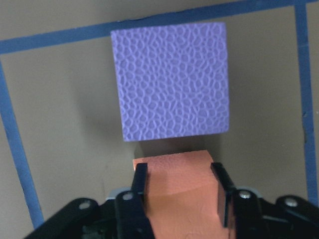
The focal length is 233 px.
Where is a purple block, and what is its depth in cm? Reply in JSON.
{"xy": [172, 80], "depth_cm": 12.3}
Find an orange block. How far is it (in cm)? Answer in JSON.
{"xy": [177, 194], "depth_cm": 13.2}
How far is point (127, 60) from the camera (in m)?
0.119
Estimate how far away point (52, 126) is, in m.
0.186
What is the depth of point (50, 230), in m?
0.087
